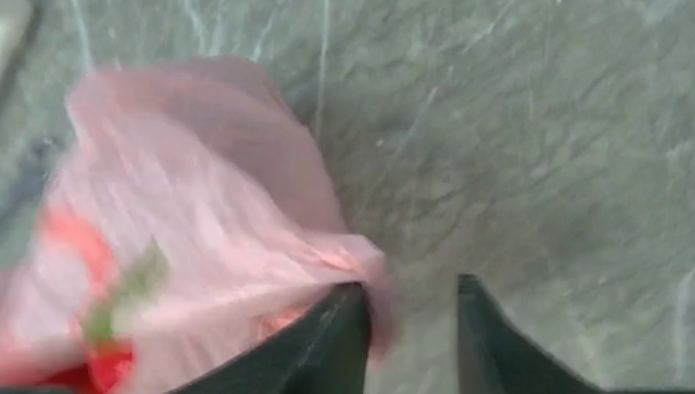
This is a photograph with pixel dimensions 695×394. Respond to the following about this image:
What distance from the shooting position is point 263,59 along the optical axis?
447 mm

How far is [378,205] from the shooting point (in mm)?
373

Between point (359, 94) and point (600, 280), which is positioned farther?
point (359, 94)

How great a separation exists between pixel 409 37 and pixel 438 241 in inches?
4.91

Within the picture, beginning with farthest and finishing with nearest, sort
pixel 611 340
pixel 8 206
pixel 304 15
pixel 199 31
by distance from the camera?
1. pixel 8 206
2. pixel 199 31
3. pixel 304 15
4. pixel 611 340

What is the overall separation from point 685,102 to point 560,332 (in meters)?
0.125

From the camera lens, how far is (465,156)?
13.58 inches

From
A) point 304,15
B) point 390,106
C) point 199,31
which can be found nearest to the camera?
point 390,106

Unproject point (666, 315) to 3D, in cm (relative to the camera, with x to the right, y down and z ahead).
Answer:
(14.5, 5.4, 27.1)

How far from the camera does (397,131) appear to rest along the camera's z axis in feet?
1.227

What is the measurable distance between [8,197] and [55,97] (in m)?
0.100

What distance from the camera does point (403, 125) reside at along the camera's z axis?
0.372 m

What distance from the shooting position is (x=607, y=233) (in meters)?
0.293

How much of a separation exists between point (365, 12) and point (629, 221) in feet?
0.688

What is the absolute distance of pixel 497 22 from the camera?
0.346 metres

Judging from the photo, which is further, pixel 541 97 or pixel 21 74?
pixel 21 74

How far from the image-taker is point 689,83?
281mm

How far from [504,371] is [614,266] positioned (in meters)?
0.229

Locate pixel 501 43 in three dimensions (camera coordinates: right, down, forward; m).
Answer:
(0.085, -0.084, 0.342)

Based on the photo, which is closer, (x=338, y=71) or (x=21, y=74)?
(x=338, y=71)

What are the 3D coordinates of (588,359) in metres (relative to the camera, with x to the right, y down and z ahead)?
(0.115, 0.077, 0.289)

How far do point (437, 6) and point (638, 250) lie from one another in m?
0.183

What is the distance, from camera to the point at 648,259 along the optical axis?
280 millimetres
